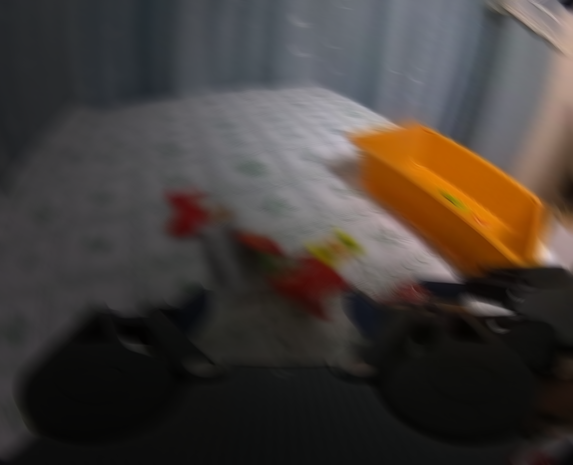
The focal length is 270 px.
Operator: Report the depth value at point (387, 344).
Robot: 6.9 centimetres
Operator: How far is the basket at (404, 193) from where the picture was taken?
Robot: 28.3 centimetres
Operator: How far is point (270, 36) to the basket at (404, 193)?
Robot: 70.2 centimetres
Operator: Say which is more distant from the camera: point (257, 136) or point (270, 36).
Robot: point (270, 36)
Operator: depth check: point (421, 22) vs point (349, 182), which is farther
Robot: point (421, 22)
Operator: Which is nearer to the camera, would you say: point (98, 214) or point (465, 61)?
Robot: point (98, 214)
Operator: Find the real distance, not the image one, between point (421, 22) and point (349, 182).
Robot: 108.6 centimetres
